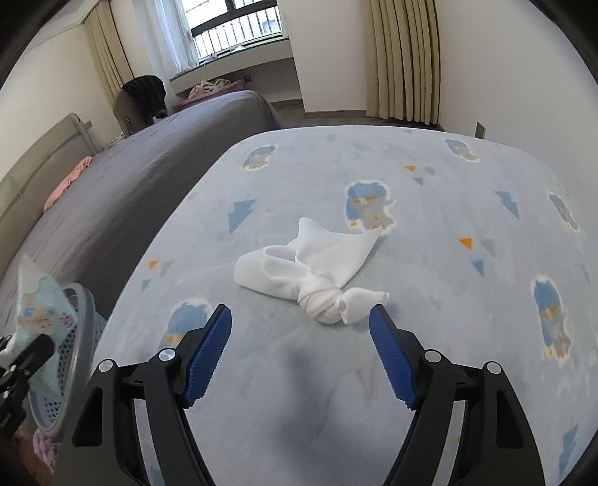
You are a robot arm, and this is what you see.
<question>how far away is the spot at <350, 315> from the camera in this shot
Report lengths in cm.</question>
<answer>Approximately 14 cm</answer>
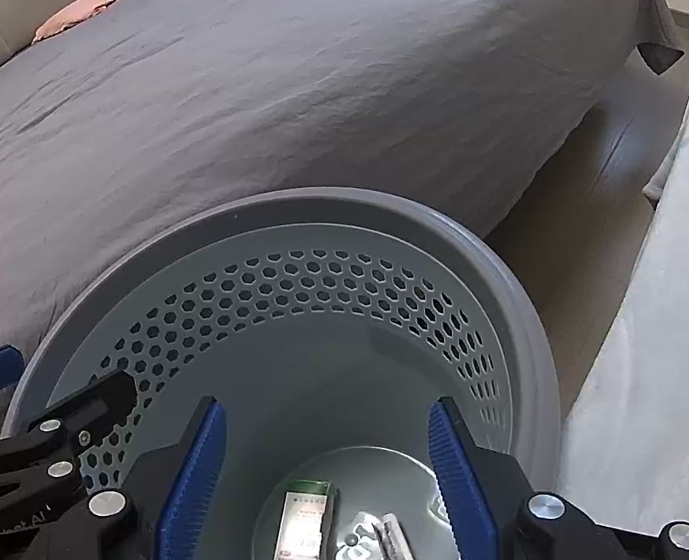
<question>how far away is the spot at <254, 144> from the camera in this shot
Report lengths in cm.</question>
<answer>Approximately 35 cm</answer>
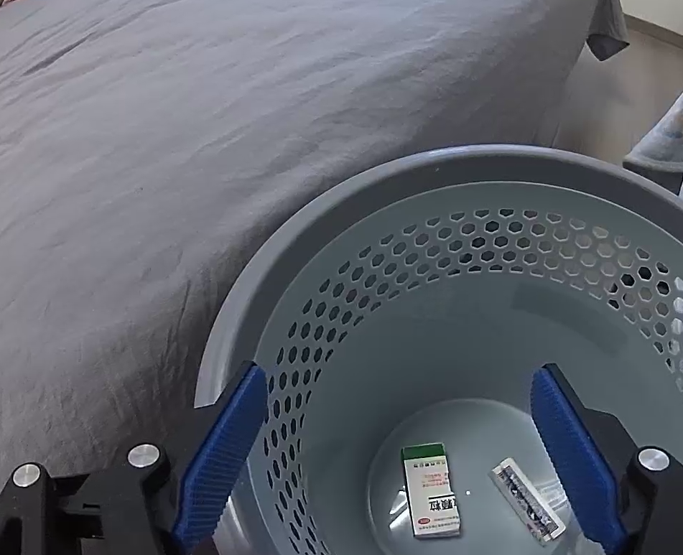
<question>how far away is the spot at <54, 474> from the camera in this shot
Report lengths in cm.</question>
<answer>Approximately 15 cm</answer>
